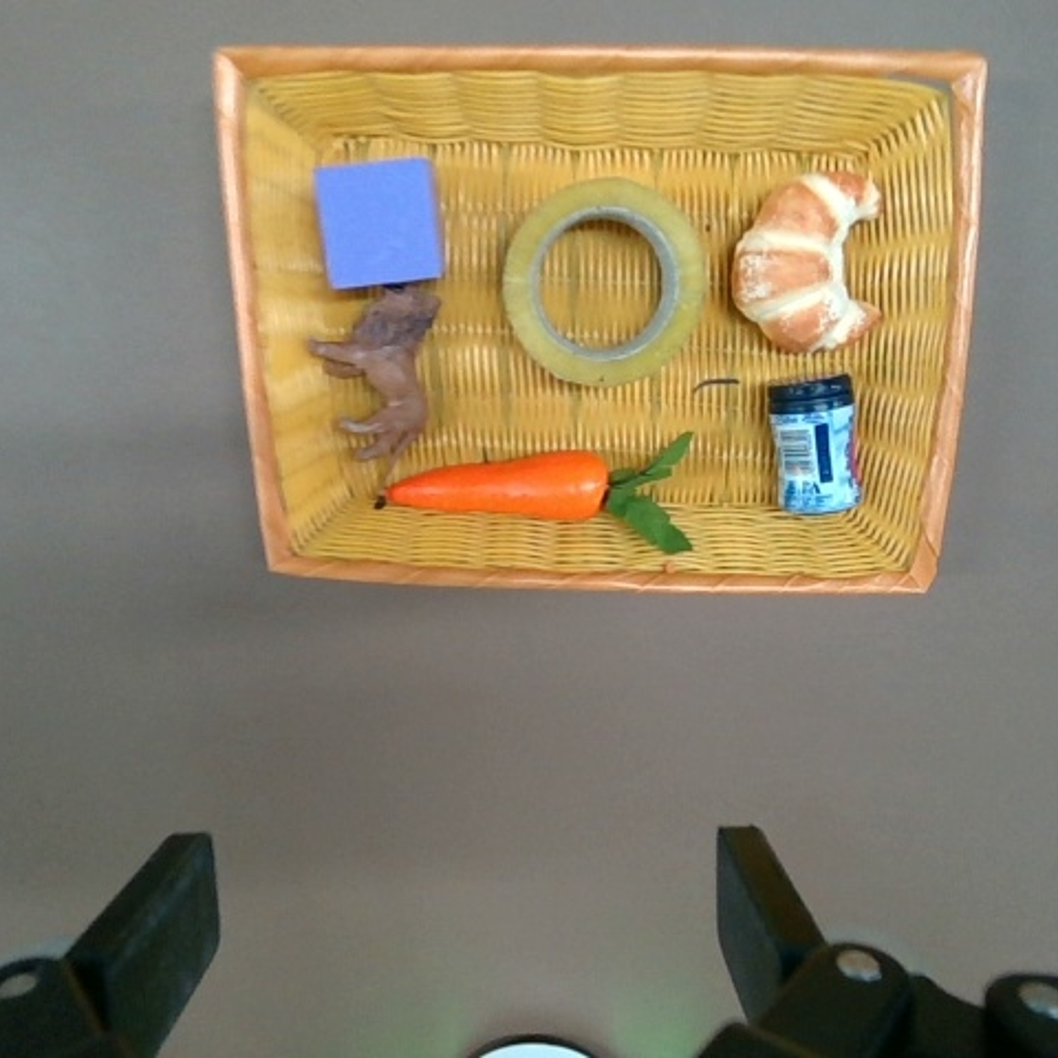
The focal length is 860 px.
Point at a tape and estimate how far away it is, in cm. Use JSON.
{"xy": [631, 203], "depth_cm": 45.9}
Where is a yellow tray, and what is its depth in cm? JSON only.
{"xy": [708, 126], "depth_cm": 47.2}
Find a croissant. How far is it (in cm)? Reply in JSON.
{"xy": [787, 276], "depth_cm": 46.7}
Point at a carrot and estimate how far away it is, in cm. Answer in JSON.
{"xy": [567, 486], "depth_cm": 51.3}
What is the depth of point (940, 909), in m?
0.614
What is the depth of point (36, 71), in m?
0.495
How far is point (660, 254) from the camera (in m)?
0.472
